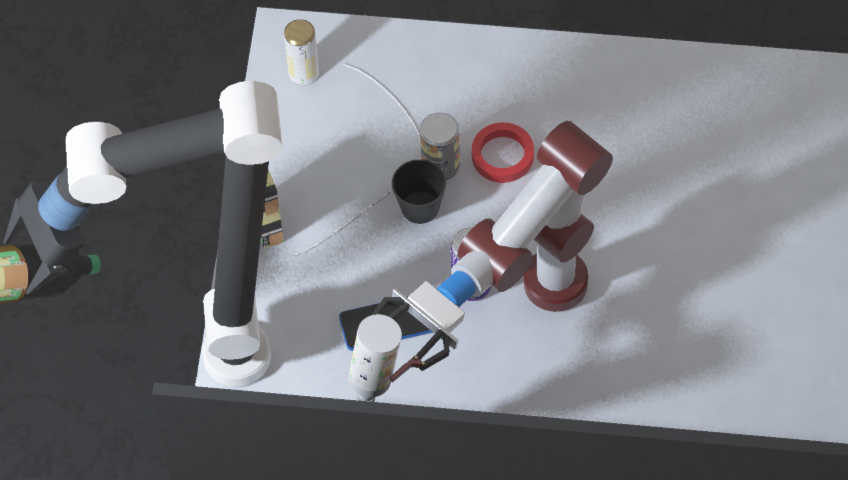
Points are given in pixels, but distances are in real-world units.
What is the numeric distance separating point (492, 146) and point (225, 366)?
2.034ft

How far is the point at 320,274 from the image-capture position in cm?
540.8

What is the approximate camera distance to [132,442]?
607.6cm

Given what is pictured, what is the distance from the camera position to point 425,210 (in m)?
5.394

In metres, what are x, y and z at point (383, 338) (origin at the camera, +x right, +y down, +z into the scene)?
(-0.062, 0.150, 4.917)

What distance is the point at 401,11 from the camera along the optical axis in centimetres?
654.0

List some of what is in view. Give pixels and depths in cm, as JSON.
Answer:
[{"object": "cup", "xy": [419, 190], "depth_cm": 547.6}, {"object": "bottle", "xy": [26, 268], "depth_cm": 497.4}]

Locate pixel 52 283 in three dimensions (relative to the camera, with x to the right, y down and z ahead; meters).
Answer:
(-0.575, 0.067, 5.010)

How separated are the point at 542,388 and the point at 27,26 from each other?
1738 millimetres

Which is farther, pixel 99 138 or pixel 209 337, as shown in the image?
pixel 209 337

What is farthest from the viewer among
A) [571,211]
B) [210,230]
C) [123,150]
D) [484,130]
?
[210,230]

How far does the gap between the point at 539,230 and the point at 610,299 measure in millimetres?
311

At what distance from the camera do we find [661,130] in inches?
217.72

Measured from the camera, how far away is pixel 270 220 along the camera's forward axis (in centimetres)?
536.4

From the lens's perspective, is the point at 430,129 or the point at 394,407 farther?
the point at 430,129

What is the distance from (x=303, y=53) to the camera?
18.054ft

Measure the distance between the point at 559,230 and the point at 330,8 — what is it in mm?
1504

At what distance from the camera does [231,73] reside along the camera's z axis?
255.00 inches
